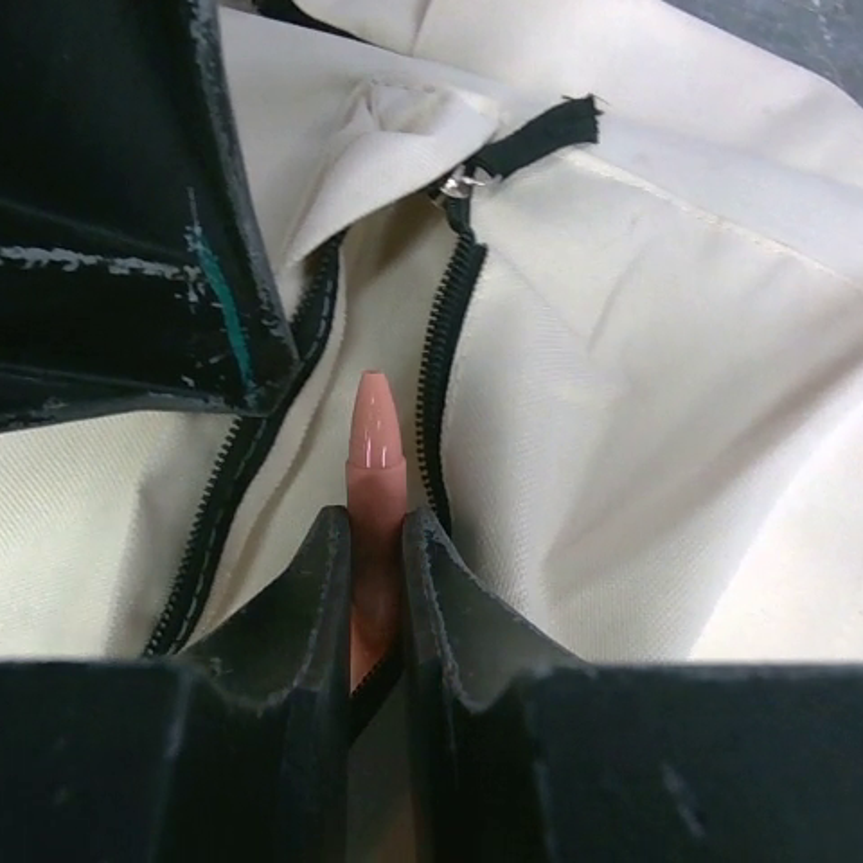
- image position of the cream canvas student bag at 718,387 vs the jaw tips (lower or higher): higher
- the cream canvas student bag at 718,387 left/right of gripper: right
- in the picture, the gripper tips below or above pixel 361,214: below
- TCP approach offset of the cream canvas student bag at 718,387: 0.046 metres
